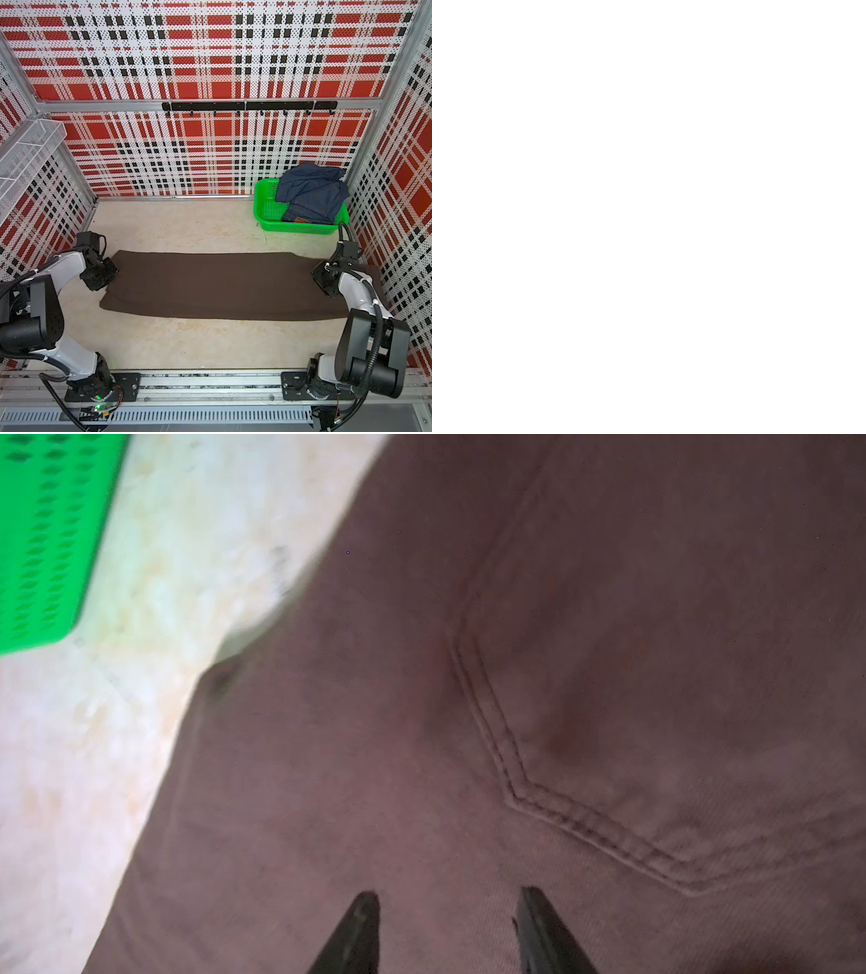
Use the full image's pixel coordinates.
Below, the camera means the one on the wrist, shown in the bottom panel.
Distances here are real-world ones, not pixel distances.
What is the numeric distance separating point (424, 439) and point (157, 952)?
0.376m

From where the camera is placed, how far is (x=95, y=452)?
0.183 meters

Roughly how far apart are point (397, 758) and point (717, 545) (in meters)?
0.126

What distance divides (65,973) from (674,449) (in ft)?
2.051

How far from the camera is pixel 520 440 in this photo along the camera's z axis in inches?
4.57

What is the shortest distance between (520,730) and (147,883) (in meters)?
0.306

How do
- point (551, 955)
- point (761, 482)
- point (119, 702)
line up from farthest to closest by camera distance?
1. point (119, 702)
2. point (761, 482)
3. point (551, 955)

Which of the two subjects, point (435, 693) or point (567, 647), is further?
point (435, 693)

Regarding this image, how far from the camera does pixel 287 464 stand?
6.31 inches

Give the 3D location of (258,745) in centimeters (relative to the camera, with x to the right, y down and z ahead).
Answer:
(-9.0, 2.1, 19.3)

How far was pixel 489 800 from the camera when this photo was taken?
146 millimetres

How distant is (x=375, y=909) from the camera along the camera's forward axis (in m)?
0.094

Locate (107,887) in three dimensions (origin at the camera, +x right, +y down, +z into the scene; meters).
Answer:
(-0.268, 0.142, 0.309)

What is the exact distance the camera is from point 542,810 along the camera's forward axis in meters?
0.139

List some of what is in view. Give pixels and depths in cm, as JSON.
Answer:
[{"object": "stitched back pocket", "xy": [683, 709], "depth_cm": 11.0}]

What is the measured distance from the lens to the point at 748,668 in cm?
10.1

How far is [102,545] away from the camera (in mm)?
227

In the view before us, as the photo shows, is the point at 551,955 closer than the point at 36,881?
Yes
